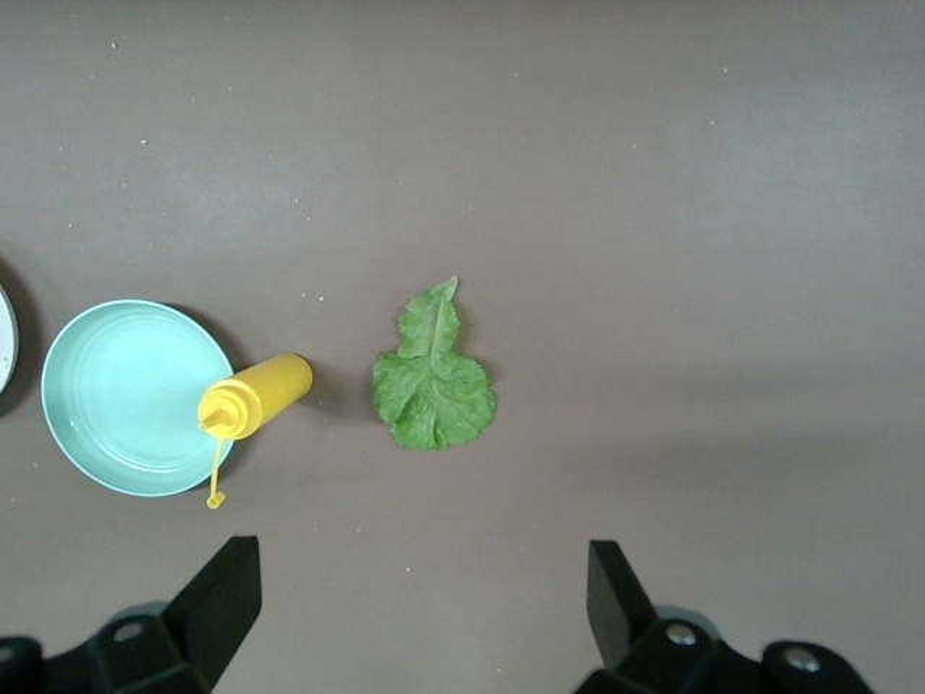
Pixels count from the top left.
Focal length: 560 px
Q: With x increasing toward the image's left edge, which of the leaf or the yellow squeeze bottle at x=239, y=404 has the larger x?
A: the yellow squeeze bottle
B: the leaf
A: A
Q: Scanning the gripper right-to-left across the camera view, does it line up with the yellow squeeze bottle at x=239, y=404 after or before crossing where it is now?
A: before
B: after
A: B
